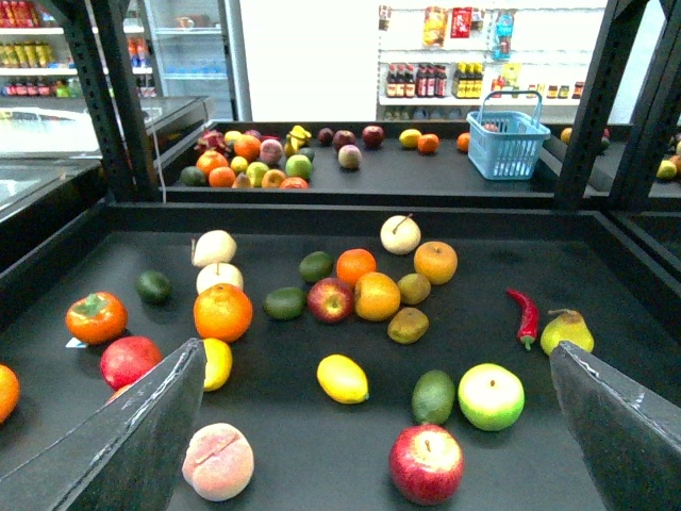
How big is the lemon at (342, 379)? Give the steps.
Real size ≈ 8.8 cm
Edges: (322, 359), (364, 401)
Apparent size = √((364 - 322)² + (401 - 359)²) = 59 px
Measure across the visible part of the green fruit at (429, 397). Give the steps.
Real size ≈ 5.8 cm
Edges: (412, 397), (454, 397)
Apparent size = 454 - 412 = 42 px
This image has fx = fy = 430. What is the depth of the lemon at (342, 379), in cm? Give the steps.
Distance = focal length · real size / apparent size = 430 · 8.8 / 59 = 64.1 cm
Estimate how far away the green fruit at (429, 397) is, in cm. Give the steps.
Distance = focal length · real size / apparent size = 430 · 5.8 / 42 = 59.4 cm
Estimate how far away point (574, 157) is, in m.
0.963
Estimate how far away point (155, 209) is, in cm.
104.5
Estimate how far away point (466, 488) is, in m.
0.496
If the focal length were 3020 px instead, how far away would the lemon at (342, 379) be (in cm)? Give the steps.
Distance = focal length · real size / apparent size = 3020 · 8.8 / 59 = 450.4 cm
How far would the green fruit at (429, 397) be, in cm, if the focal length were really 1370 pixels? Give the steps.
Distance = focal length · real size / apparent size = 1370 · 5.8 / 42 = 189.2 cm
